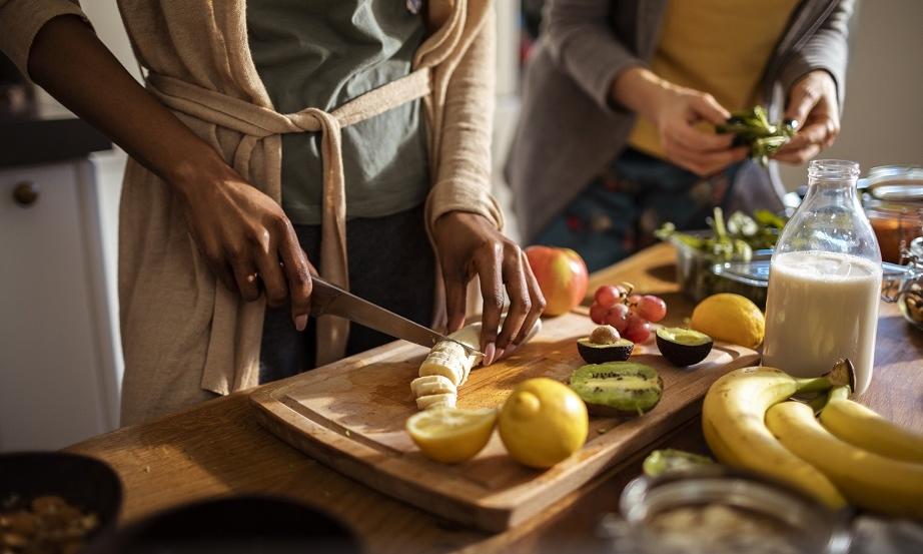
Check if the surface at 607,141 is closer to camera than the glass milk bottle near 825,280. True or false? false
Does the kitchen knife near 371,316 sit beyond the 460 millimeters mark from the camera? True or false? true
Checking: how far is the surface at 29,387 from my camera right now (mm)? 1666 millimeters from the camera.
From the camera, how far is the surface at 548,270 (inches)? Its depth is about 50.4 inches.
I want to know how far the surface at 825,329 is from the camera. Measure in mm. Its depth is about 1086 millimeters.
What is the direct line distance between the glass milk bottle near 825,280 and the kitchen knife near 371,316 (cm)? Around 38.1 centimeters, point to point.
